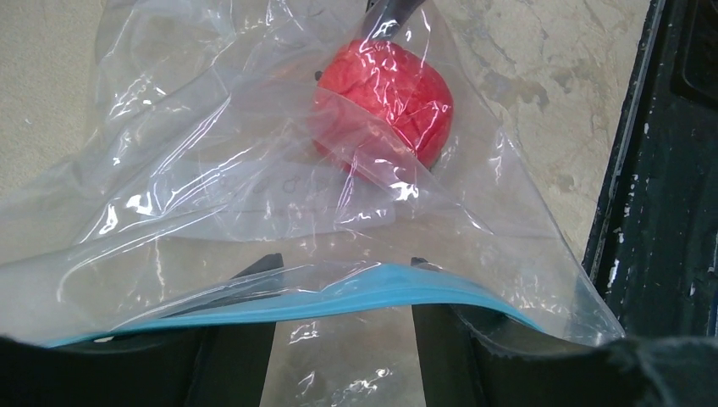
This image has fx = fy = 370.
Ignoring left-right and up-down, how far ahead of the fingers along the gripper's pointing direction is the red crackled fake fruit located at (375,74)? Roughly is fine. 7 cm
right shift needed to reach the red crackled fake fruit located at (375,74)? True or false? true
